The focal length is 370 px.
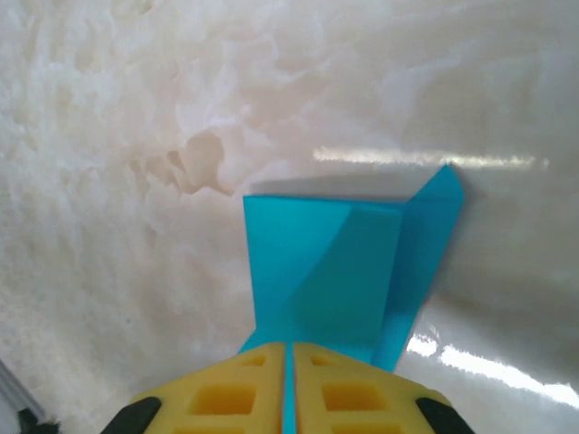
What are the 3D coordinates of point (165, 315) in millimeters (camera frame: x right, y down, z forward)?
(-69, 54, 199)

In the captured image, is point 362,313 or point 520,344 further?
point 362,313

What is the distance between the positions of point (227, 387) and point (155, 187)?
5.37 inches

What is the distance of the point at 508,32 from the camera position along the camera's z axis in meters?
0.086

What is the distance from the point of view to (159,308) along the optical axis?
202 mm

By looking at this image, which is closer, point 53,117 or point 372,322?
point 372,322

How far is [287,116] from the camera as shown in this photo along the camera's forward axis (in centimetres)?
12.8

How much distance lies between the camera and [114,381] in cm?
25.8

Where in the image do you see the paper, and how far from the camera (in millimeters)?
(335, 264), 121 millimeters

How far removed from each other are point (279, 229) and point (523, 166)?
3.03 inches

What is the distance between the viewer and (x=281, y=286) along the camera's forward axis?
0.451 feet

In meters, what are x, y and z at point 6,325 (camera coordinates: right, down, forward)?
(-0.335, 0.128, 0.422)

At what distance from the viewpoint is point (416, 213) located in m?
0.103

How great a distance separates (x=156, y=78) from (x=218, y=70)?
1.66 inches

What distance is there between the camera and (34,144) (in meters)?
0.276

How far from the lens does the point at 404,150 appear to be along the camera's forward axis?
0.105 metres

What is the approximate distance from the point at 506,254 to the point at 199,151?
0.401ft
